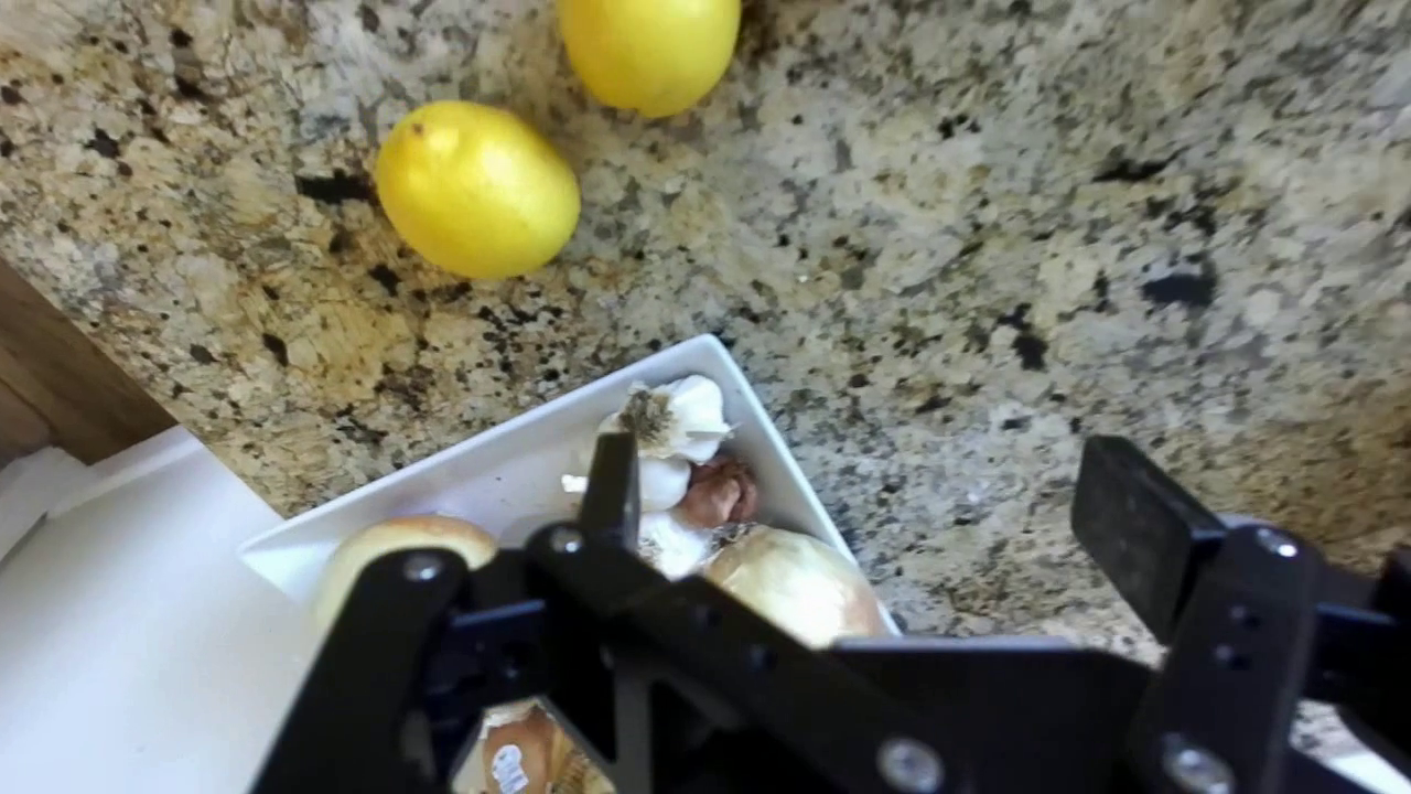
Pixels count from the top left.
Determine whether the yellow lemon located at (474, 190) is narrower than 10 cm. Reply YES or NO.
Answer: YES.
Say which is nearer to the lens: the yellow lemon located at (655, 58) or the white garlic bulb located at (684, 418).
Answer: The yellow lemon.
